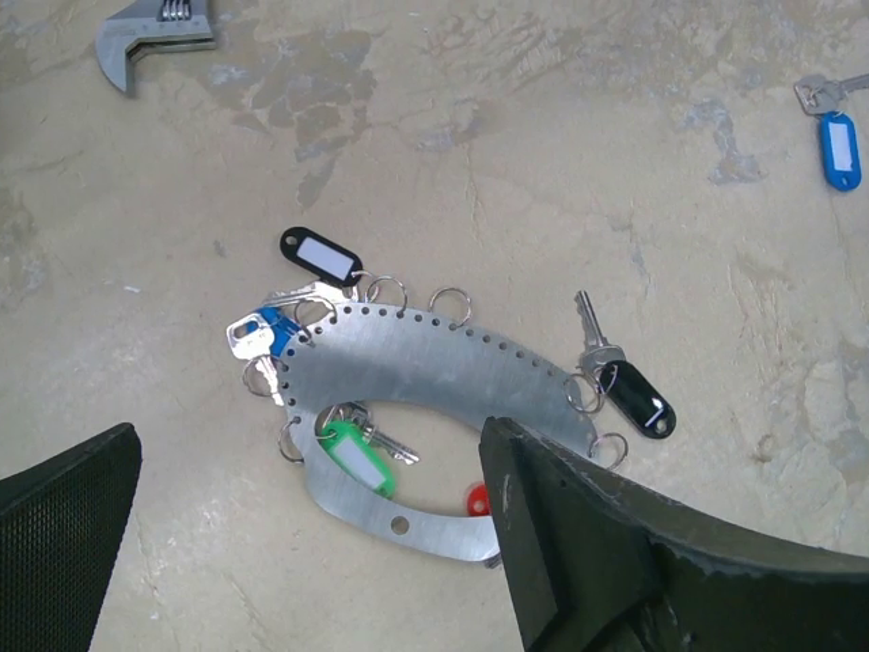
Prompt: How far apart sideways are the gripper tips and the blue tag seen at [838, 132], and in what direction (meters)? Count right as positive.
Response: +0.291

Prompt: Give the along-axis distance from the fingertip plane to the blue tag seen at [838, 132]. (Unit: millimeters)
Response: 225

